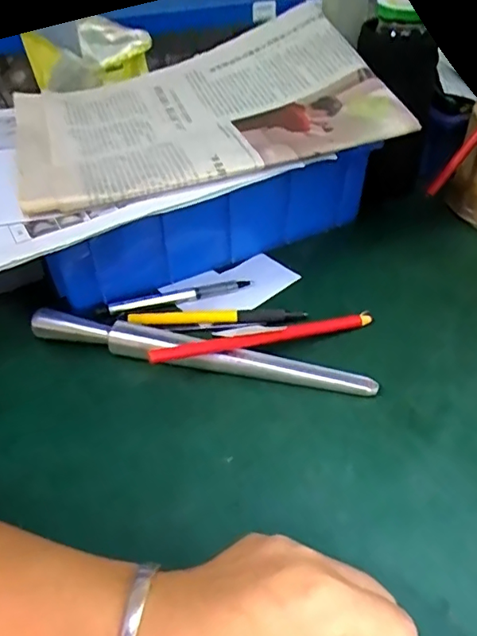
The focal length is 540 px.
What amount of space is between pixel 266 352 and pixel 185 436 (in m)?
0.081

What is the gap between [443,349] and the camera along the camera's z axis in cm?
37.4

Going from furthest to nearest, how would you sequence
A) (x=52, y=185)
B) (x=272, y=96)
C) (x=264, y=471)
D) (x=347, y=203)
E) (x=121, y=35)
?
(x=121, y=35) > (x=347, y=203) > (x=272, y=96) > (x=52, y=185) > (x=264, y=471)

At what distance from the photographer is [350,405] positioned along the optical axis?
1.123 ft

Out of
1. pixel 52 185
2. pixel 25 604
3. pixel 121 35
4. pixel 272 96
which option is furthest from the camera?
pixel 121 35

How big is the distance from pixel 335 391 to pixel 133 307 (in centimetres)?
16.7

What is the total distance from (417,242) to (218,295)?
179 millimetres

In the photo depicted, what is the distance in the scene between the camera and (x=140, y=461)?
1.049 ft

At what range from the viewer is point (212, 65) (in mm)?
462

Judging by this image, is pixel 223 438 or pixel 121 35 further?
pixel 121 35

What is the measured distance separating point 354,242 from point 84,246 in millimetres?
230

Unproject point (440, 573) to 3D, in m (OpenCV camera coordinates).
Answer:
(0.101, 0.128, 0.269)

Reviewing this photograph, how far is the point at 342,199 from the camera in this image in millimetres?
457

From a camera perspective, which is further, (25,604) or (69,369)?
(69,369)

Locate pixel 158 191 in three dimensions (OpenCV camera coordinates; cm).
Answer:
(-5.2, -8.3, 35.3)

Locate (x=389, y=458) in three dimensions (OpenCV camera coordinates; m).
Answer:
(0.088, 0.082, 0.313)

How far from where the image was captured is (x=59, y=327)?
1.299 ft

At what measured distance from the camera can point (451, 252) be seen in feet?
1.480

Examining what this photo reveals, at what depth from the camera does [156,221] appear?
1.199 feet

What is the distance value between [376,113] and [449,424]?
0.729 ft

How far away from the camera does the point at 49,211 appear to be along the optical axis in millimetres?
362

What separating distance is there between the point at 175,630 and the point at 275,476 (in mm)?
122

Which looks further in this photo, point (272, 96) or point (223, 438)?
point (272, 96)
